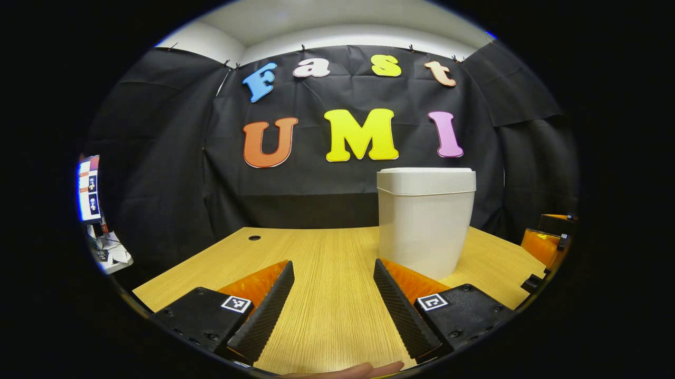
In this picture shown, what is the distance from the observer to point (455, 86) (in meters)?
0.621

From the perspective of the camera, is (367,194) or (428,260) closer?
(428,260)

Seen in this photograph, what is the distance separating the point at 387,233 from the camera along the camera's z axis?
33.2 cm

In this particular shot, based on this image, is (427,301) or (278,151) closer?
(427,301)

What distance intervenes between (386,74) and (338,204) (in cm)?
86.4

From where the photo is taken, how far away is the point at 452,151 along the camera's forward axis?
2.175ft

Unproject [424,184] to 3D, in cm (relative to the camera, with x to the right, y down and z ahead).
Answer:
(13.8, -1.4, 23.9)

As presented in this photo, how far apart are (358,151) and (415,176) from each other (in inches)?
20.42

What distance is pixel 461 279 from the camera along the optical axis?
10.17 inches

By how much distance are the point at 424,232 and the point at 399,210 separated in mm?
65

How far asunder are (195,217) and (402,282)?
93.5 centimetres

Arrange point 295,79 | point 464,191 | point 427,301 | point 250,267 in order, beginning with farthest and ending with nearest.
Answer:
point 295,79 → point 250,267 → point 464,191 → point 427,301

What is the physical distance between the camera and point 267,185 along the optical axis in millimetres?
742

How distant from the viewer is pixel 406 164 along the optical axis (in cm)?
71.1

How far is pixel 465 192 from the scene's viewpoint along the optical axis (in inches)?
9.41

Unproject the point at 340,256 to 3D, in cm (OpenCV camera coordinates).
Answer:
(1.2, 21.4, 46.3)

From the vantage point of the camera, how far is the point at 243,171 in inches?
29.16

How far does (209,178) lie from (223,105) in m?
0.493

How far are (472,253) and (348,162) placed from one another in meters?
0.632

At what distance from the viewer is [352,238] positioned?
0.596 metres

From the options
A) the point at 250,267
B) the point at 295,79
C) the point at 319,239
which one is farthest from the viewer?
the point at 295,79

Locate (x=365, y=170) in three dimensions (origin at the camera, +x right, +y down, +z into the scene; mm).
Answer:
(129, -111, 724)

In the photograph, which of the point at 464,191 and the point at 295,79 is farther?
the point at 295,79
